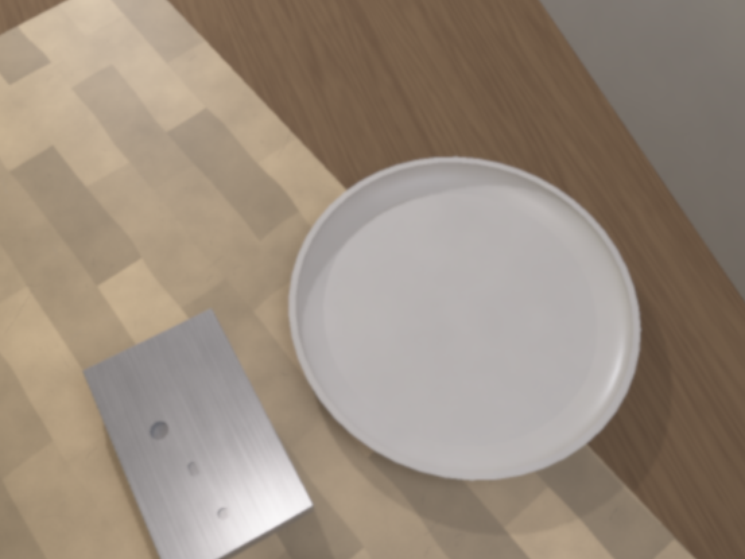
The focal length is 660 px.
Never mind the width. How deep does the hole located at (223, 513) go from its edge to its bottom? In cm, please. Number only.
0.4
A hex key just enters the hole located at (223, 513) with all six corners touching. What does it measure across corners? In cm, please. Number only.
0.6
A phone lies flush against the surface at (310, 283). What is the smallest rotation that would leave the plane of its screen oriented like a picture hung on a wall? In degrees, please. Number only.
61
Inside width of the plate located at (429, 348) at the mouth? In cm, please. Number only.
19.5
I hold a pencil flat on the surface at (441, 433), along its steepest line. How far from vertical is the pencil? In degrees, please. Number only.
90
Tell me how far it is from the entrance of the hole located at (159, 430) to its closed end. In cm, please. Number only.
0.7
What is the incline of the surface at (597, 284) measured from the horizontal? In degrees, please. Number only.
22
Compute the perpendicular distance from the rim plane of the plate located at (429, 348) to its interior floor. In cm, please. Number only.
1.1
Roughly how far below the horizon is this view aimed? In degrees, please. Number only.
64
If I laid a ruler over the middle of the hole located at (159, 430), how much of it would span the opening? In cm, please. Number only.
1.0
